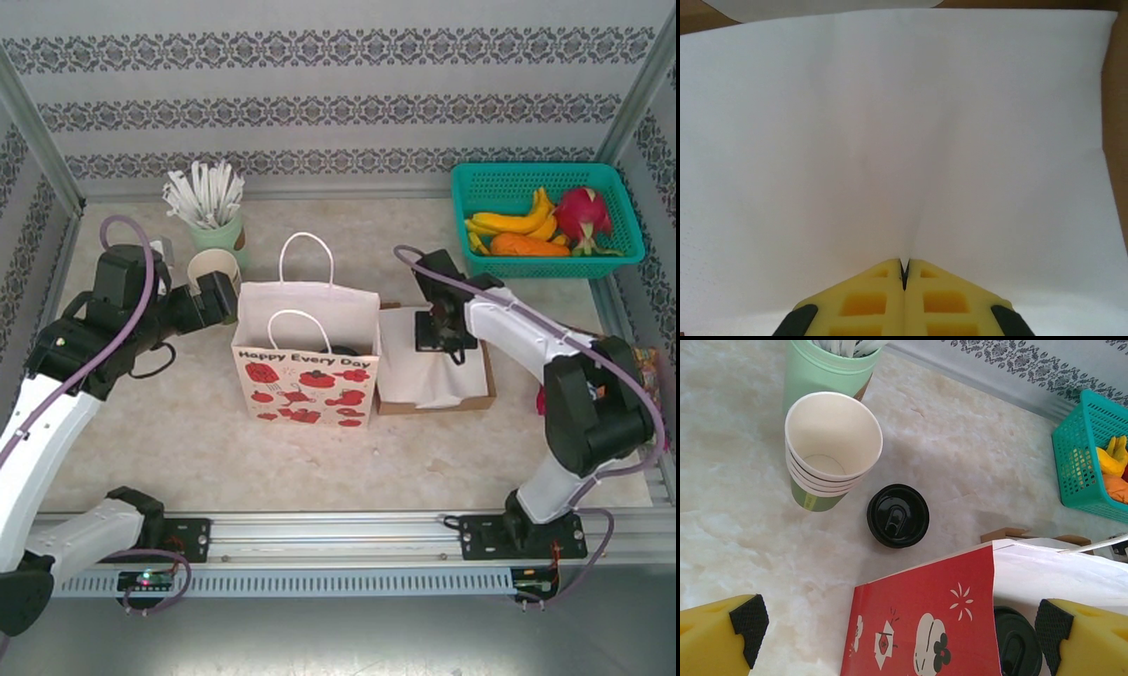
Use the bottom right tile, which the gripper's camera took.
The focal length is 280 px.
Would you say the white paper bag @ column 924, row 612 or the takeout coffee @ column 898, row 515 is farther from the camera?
the takeout coffee
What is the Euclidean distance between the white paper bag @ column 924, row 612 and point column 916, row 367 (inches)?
19.5 in
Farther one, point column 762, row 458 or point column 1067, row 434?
point column 1067, row 434
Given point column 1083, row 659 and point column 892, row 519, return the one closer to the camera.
point column 1083, row 659
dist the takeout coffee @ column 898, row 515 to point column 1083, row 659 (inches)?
13.2 in
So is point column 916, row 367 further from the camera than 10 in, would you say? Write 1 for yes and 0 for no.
1
